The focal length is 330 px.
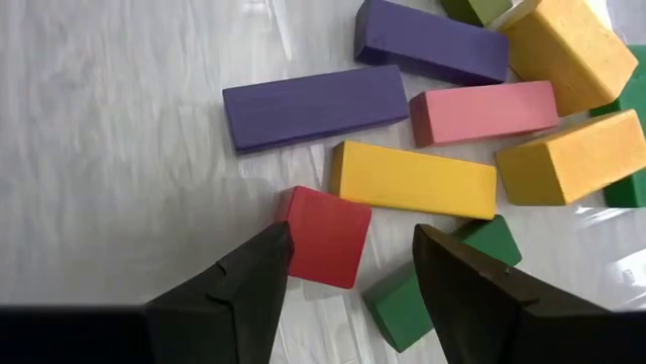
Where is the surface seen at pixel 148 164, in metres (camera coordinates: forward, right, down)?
(0.128, -0.066, -0.007)

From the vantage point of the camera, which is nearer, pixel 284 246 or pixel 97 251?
pixel 284 246

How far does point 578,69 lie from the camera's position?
155 millimetres

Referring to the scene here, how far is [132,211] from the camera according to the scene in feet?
0.411

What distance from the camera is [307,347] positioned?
138 millimetres

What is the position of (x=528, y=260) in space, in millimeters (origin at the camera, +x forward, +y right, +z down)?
(168, 108, 40)

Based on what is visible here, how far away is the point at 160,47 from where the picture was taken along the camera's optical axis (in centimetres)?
13.2

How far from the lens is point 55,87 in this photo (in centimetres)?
12.2

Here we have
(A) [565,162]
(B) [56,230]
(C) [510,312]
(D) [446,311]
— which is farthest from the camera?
(A) [565,162]

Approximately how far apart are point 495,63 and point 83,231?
18.9cm

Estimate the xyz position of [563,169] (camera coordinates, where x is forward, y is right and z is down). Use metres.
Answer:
(0.141, 0.106, -0.006)

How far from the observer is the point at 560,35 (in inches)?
5.91

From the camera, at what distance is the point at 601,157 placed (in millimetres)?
146

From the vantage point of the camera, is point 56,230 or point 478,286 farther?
point 56,230

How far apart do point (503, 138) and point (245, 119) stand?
0.419 ft

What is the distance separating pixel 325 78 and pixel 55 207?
0.112 meters

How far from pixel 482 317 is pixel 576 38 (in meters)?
0.149

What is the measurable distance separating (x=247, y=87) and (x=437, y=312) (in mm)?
101

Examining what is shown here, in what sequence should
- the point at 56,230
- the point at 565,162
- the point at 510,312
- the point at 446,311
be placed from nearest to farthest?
the point at 510,312
the point at 446,311
the point at 56,230
the point at 565,162

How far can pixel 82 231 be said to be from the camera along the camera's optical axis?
0.396 feet

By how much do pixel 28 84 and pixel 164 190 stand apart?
0.200 ft

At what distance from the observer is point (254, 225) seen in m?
0.136

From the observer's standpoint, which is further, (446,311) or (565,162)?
(565,162)
